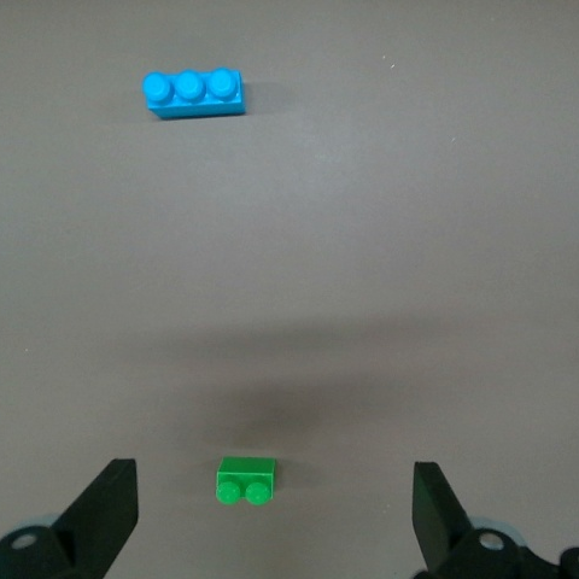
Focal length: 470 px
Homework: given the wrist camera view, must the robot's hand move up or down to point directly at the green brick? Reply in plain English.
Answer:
Down, in the camera frame.
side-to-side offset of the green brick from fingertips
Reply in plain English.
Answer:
It comes to 2.3 inches left.
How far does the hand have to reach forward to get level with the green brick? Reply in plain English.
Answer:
Around 13.4 inches forward.
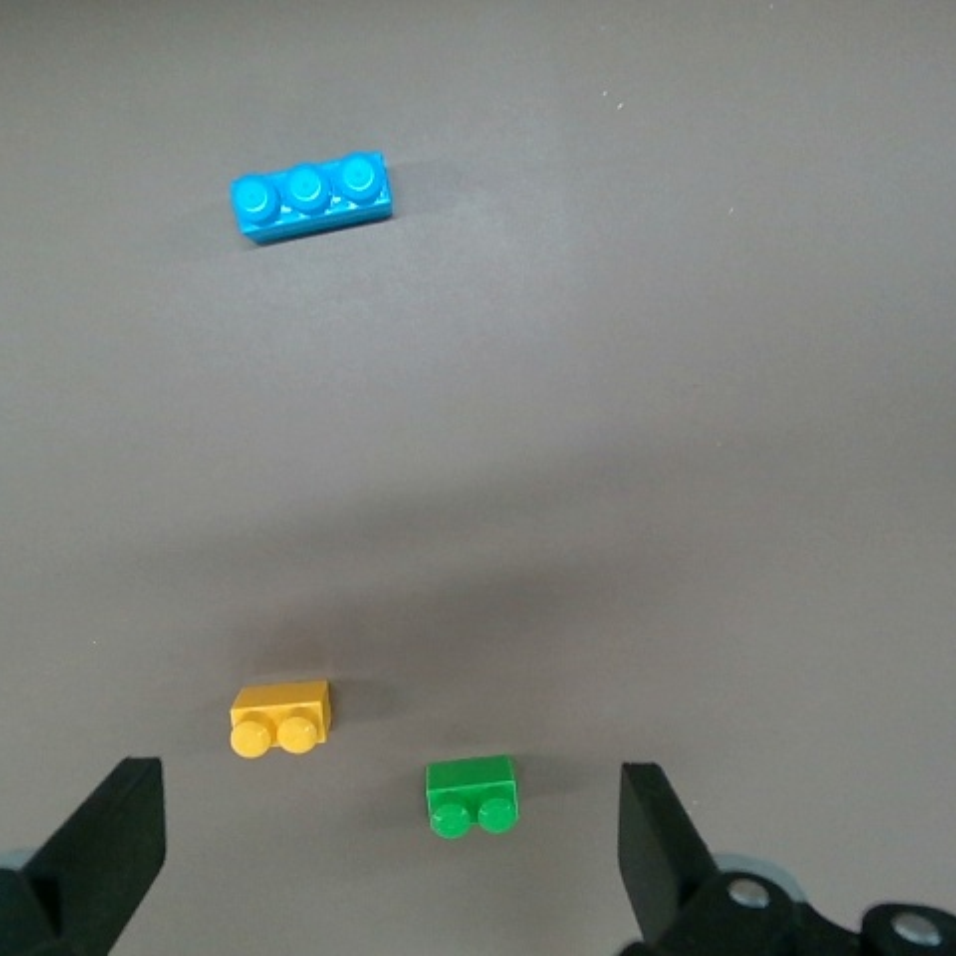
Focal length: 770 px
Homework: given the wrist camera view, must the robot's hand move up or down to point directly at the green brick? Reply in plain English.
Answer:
Down, in the camera frame.
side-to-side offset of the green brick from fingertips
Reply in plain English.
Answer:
It comes to 1.2 inches right.
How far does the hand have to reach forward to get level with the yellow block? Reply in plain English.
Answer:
Around 13.6 inches forward.
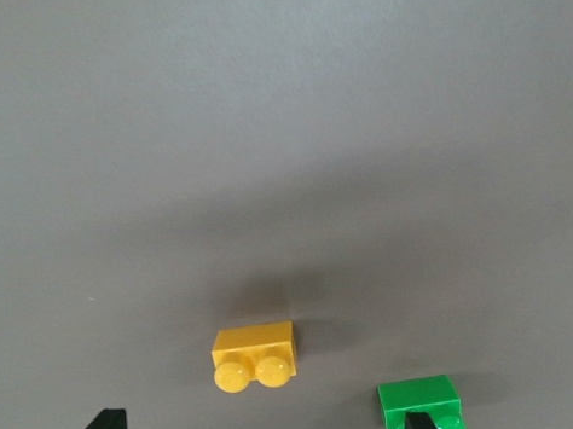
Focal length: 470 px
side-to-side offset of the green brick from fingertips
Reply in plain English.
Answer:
It comes to 4.8 inches right.
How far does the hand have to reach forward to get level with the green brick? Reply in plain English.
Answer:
Around 8.6 inches forward.
